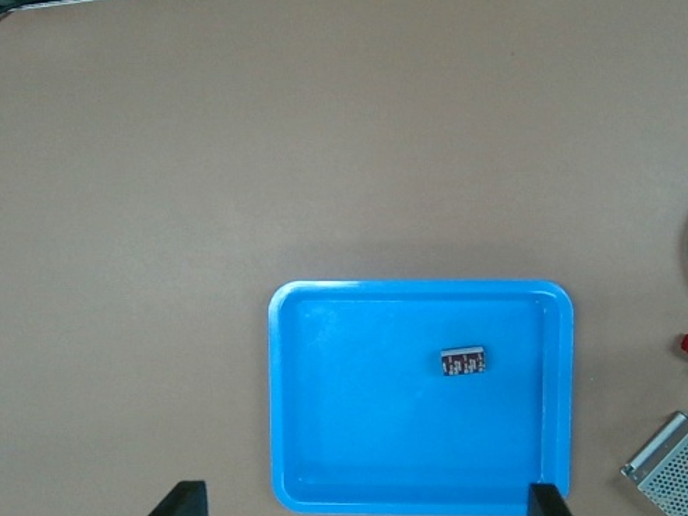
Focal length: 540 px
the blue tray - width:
0.333 m
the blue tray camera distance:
0.629 m
